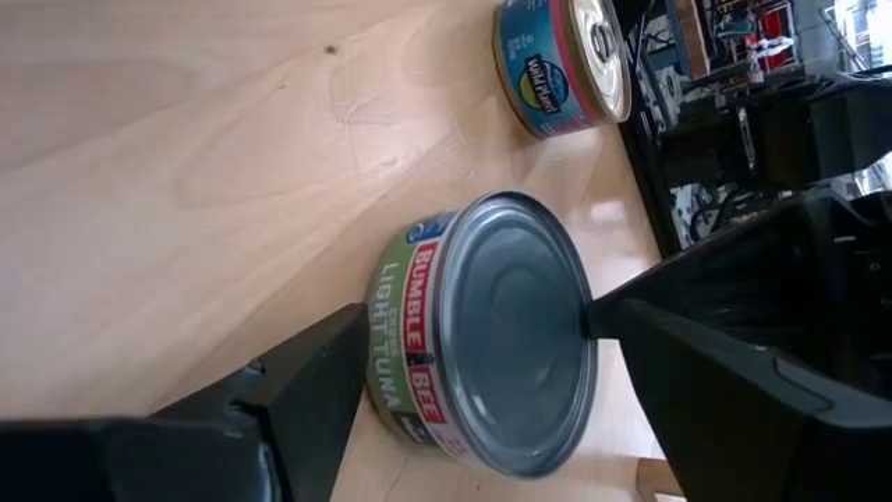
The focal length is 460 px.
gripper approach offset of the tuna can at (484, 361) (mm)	13
